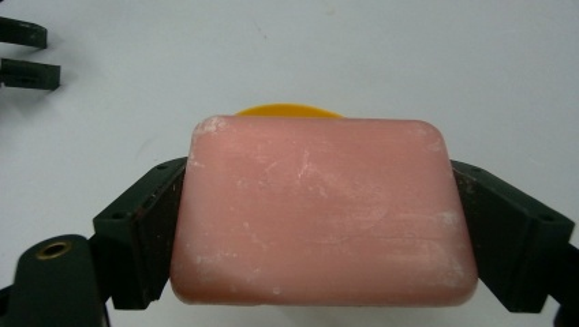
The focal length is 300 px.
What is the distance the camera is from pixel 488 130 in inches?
8.53

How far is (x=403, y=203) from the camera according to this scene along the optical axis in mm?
75

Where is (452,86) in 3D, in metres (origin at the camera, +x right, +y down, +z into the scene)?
(0.132, -0.062, 0.239)

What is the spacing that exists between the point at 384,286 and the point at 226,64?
0.254 metres

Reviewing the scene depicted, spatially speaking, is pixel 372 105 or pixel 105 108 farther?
pixel 105 108

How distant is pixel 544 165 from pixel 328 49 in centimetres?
18.8

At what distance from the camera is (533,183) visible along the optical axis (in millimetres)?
195

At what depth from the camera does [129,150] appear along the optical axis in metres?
0.239

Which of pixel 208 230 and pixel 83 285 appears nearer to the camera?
pixel 83 285

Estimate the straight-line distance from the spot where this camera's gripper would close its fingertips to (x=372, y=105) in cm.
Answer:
14.7

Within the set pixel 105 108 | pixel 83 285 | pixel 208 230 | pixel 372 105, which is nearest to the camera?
pixel 83 285

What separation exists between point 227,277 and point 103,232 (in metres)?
0.028

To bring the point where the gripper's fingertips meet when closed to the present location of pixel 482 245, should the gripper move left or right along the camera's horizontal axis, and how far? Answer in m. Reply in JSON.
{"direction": "right", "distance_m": 0.041}

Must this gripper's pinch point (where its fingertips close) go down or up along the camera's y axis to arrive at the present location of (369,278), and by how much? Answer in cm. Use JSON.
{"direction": "down", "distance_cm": 2.0}

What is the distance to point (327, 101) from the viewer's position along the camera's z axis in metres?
0.244

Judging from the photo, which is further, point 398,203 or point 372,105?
point 372,105

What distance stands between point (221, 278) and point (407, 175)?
0.174 feet

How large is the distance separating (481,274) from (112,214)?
9.1cm

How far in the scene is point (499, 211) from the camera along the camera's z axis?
0.234 ft

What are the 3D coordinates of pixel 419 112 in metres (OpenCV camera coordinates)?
(0.102, -0.040, 0.230)

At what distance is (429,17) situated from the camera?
280 mm

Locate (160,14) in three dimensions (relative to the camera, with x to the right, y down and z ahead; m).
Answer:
(-0.141, -0.164, 0.324)

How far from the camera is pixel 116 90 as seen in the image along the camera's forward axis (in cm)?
27.5

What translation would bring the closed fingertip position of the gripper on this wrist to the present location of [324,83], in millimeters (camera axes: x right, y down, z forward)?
(21, -74, 141)

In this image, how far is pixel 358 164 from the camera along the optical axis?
7.9 centimetres

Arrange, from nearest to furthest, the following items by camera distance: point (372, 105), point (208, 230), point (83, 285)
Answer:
1. point (83, 285)
2. point (208, 230)
3. point (372, 105)

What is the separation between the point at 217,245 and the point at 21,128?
0.977 feet
